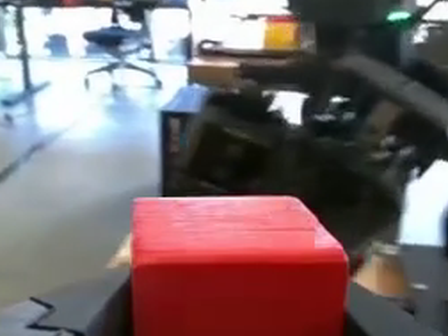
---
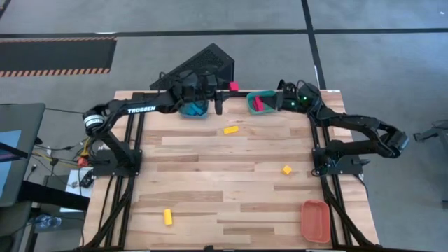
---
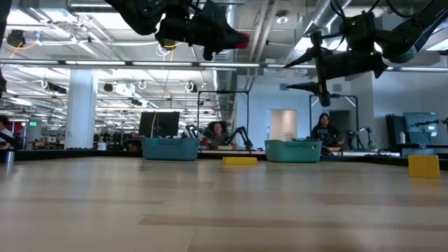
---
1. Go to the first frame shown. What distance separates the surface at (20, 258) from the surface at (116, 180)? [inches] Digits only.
34.1
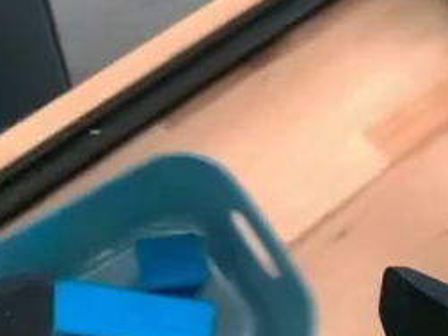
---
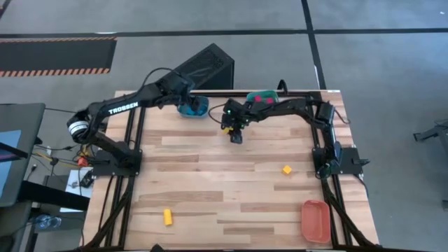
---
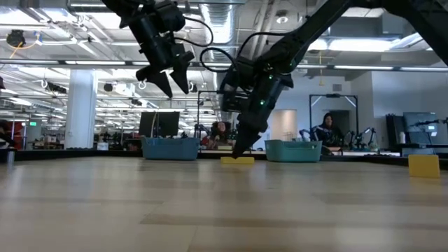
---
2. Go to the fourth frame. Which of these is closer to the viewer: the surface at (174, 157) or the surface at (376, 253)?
surface at (174, 157)
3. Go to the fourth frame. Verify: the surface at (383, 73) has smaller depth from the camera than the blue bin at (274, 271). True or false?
False
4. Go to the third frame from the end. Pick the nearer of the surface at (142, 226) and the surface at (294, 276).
surface at (294, 276)
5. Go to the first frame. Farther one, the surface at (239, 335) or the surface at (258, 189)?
surface at (258, 189)
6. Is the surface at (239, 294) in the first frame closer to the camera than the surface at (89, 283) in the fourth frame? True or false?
True
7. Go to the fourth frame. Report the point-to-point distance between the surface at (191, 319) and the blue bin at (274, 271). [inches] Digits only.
1.7
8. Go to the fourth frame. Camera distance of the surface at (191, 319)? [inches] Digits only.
10.3
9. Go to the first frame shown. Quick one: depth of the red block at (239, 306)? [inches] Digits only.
3.1
